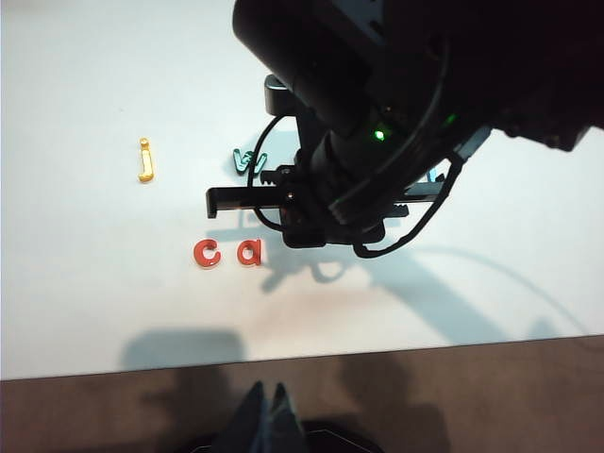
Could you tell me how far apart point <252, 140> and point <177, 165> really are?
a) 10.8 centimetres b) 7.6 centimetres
b
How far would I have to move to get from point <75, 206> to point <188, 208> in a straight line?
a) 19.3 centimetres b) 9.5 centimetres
b
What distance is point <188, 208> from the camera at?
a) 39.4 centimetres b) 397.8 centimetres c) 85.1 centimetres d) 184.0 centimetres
a
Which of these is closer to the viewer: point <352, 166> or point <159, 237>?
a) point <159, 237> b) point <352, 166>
b
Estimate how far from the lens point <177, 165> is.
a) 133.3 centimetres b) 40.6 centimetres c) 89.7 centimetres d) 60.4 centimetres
b
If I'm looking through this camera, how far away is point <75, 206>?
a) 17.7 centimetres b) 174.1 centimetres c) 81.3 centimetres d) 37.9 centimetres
d
